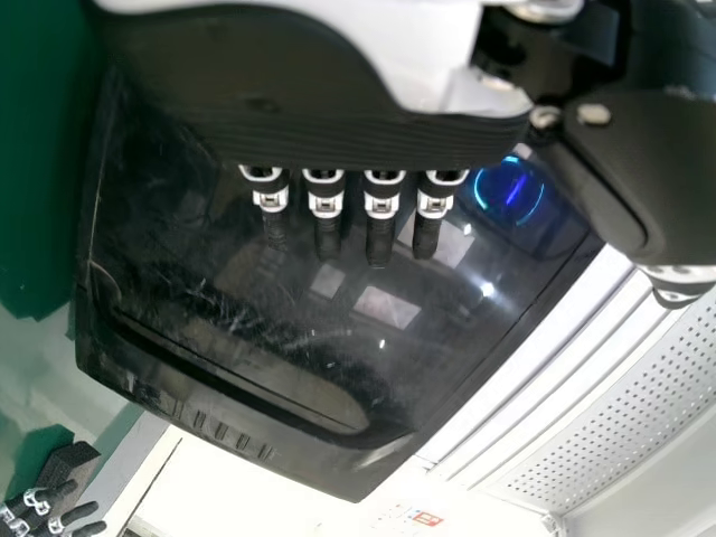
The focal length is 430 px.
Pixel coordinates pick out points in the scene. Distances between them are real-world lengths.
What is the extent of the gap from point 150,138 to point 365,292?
132 mm

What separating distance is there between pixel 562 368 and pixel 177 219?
2.530 ft

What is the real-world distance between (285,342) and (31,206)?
171 millimetres

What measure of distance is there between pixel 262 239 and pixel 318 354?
73mm

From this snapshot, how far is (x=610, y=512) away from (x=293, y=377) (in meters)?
0.892

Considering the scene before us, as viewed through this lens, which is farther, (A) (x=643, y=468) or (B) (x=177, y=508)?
(B) (x=177, y=508)

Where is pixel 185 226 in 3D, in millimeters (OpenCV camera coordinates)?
(-93, -16, 211)

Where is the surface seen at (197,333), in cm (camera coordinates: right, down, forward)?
(-9.9, 4.5, 24.2)

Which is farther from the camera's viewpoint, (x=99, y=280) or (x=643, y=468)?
(x=643, y=468)

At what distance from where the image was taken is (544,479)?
83.4 cm

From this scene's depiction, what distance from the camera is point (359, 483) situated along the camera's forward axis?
0.904ft

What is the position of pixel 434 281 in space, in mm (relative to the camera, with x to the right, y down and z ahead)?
(33, 11, 209)

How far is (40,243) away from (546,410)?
85.5 centimetres

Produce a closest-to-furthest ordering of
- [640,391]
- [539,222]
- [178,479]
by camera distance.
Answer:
[539,222] < [640,391] < [178,479]

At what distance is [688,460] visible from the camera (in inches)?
26.28

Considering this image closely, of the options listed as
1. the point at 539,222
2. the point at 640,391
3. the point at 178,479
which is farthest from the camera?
the point at 178,479

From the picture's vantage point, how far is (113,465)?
586 millimetres

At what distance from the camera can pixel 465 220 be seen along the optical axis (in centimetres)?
19.3

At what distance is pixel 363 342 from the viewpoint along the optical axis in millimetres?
231

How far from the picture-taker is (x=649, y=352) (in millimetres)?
715

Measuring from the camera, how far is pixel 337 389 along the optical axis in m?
0.248

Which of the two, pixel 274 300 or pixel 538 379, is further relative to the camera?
pixel 538 379

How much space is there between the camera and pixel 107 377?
276 mm
